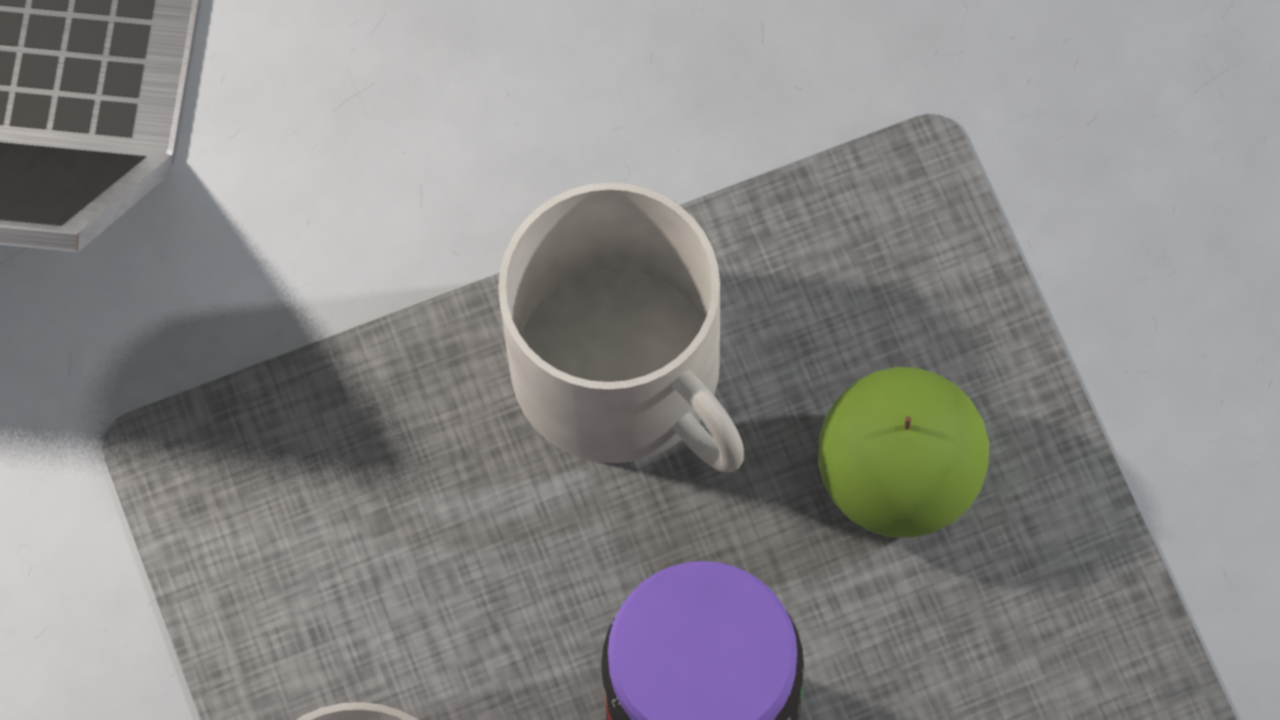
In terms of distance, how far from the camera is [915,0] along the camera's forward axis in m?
1.69

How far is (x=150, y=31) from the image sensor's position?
167.8cm

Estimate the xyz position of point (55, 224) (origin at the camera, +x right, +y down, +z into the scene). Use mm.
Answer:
(-229, -53, 1487)

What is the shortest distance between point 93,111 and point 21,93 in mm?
33

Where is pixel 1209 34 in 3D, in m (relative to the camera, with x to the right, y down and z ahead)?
(0.252, -0.144, 1.681)

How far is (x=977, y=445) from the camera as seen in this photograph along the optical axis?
1.56m

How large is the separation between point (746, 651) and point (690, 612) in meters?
0.03

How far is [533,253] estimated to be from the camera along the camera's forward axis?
5.192 ft

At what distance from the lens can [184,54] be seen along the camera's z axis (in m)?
1.67

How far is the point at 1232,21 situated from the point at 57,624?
1.892ft

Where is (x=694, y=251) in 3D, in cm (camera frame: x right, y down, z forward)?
(2.3, -4.5, 157.2)

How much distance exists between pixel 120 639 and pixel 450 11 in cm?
31.8

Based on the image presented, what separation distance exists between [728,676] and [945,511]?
157 millimetres

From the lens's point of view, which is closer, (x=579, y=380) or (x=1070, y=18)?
(x=579, y=380)

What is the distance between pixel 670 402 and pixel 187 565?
8.60 inches

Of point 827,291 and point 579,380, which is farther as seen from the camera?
point 827,291

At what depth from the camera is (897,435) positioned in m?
1.55

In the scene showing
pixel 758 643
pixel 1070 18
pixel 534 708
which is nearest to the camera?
pixel 758 643

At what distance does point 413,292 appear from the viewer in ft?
5.40

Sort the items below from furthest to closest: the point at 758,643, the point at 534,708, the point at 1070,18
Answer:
the point at 1070,18 > the point at 534,708 > the point at 758,643

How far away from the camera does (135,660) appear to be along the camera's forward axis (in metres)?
1.59

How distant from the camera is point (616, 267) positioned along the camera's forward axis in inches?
64.55
